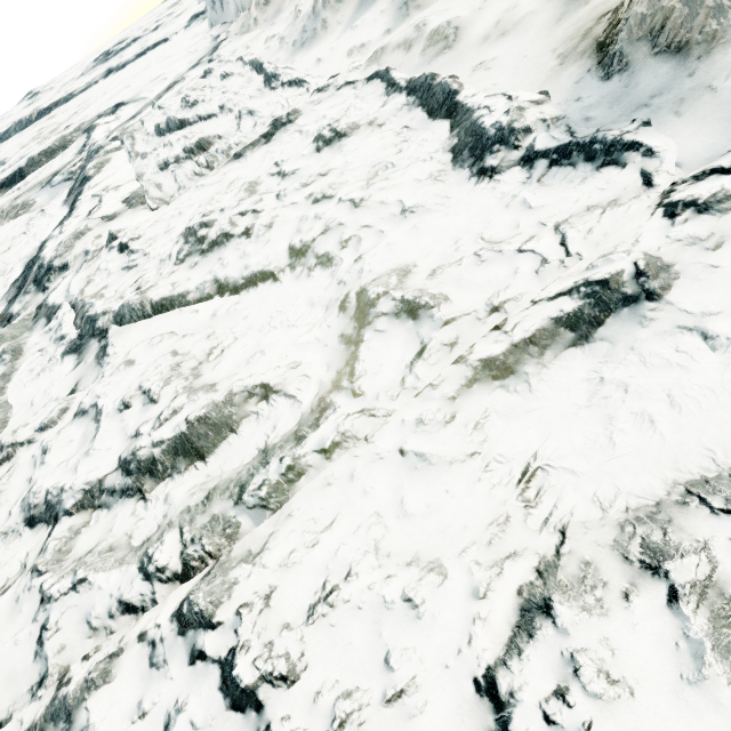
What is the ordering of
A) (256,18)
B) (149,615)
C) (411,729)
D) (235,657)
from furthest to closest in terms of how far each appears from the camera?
(256,18) → (149,615) → (235,657) → (411,729)

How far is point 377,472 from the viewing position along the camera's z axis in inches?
104

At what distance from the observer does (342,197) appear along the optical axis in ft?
14.7

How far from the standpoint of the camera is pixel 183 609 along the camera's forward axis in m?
2.45

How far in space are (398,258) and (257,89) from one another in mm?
7521

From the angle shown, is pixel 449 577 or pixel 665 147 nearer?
pixel 449 577

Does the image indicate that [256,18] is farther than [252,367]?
Yes

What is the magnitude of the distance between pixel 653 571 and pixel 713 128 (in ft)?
11.9

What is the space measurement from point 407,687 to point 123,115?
16759 millimetres

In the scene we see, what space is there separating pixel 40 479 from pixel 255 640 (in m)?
3.31

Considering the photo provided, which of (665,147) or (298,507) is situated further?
(665,147)

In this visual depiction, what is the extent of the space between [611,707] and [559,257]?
112 inches

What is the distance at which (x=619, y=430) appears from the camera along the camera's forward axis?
7.52ft

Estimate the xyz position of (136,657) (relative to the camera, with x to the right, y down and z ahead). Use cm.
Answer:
(-160, 204, 256)

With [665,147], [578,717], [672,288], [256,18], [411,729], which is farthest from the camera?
[256,18]

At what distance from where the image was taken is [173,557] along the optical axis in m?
2.79

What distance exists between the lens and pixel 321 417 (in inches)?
118

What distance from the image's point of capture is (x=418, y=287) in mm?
3268

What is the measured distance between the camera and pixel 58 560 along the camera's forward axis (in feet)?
10.5

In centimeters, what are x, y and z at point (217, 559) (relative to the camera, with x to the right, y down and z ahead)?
(-112, 147, 278)

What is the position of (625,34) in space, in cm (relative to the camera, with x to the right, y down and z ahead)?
(254, -323, 357)

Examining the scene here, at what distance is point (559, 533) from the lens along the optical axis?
209 centimetres

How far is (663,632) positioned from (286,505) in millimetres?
2290
